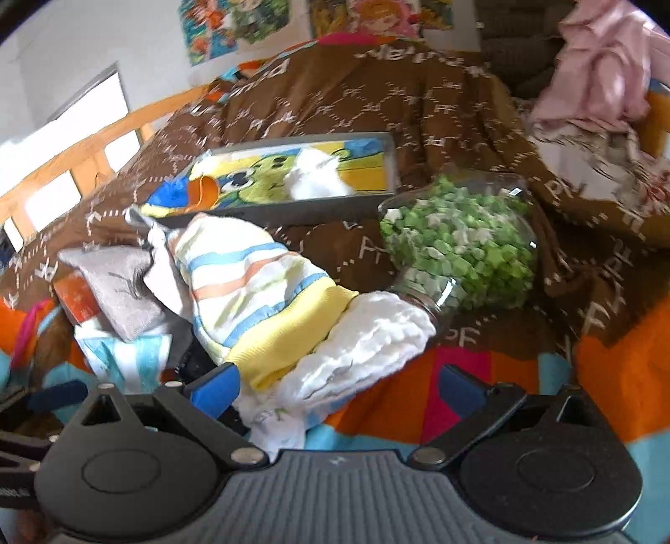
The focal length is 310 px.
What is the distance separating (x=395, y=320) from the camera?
16.2 cm

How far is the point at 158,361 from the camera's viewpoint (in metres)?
0.172

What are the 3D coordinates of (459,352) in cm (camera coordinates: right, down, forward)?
(8.4, 4.3, 20.3)

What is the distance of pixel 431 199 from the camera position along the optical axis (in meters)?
0.263

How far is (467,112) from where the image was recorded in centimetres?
47.3

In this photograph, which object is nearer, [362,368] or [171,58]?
[362,368]

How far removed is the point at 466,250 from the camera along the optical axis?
0.218 metres

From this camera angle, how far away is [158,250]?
8.67 inches

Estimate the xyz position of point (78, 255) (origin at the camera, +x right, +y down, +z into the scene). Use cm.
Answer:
(-18.2, -2.5, 15.9)

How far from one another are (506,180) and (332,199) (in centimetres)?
17.6

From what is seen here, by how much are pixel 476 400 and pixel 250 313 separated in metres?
0.147

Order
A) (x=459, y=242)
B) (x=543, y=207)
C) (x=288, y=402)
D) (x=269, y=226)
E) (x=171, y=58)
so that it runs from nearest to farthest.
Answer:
(x=288, y=402), (x=459, y=242), (x=543, y=207), (x=269, y=226), (x=171, y=58)

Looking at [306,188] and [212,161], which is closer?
[306,188]

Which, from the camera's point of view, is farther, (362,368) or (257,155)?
(257,155)

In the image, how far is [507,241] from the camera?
0.206m

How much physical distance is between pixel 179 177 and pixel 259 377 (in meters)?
0.436

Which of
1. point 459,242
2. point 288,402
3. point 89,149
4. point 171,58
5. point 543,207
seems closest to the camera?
point 288,402

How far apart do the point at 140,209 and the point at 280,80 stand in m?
0.478

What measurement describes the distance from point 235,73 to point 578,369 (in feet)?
4.011

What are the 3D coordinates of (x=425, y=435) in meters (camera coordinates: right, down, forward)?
(0.049, 0.082, 0.158)

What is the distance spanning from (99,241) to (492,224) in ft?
1.524

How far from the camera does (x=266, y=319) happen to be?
0.199 meters

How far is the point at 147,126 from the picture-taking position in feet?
2.228
